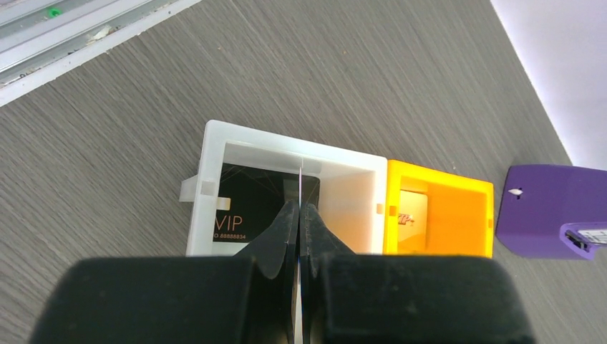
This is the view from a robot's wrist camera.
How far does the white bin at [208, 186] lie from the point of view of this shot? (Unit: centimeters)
about 15.5 cm
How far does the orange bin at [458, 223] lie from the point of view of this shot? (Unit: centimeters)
about 27.3 cm
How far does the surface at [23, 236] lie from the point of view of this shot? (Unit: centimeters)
about 17.9 cm
